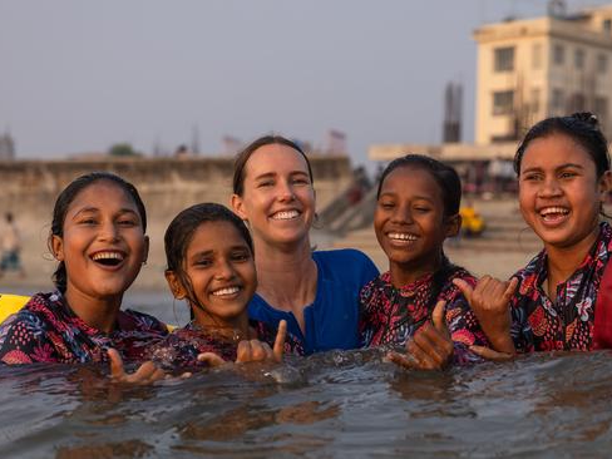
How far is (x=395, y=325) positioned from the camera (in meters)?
4.58

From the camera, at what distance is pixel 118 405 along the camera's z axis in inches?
143

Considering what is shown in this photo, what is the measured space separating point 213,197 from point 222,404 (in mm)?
20949

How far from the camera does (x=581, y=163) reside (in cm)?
410

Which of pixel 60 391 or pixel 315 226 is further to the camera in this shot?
pixel 315 226

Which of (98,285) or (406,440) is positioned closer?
(406,440)

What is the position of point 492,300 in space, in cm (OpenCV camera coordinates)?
(81, 31, 384)

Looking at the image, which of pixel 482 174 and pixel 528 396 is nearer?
pixel 528 396

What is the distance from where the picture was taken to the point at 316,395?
3760mm

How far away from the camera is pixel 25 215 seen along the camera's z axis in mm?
25629

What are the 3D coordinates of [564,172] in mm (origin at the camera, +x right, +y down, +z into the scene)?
(1202, -265, 4099)

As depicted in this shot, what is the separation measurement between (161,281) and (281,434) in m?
16.5

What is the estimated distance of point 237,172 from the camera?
16.2ft

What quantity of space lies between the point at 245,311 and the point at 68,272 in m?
0.86

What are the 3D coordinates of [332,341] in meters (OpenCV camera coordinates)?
(0.14, 0.60, 4.72)

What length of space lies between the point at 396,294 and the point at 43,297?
1776mm

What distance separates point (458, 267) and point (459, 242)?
1595 centimetres

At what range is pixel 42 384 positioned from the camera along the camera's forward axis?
393 cm

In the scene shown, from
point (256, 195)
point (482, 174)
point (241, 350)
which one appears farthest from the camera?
point (482, 174)

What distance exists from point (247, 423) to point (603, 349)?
1702 millimetres

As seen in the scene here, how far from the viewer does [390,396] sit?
3.69 metres

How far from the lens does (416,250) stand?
177 inches

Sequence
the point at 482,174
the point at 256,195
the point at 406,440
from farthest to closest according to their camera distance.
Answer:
the point at 482,174
the point at 256,195
the point at 406,440
